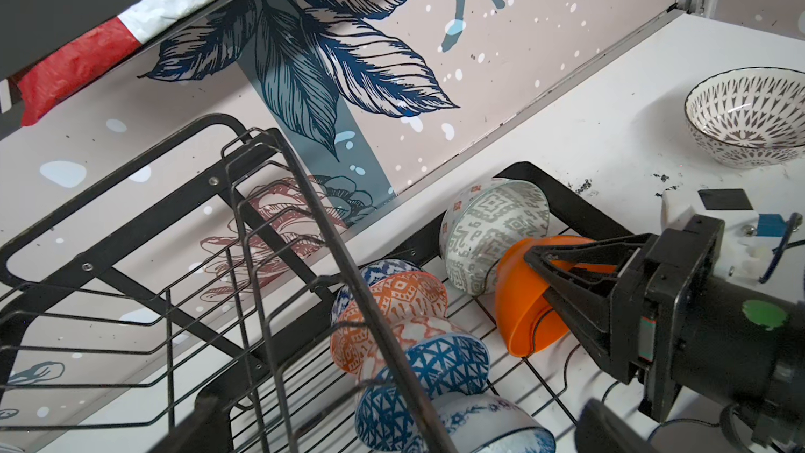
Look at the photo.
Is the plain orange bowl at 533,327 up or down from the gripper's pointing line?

down

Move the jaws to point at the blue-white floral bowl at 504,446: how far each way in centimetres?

right by 6.5 and down by 12.6

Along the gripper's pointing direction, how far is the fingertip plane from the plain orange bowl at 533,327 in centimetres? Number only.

15.1

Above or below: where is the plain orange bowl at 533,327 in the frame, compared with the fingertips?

Above.

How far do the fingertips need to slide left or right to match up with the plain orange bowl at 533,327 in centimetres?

right by 10.9

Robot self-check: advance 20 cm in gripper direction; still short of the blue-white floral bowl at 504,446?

No.

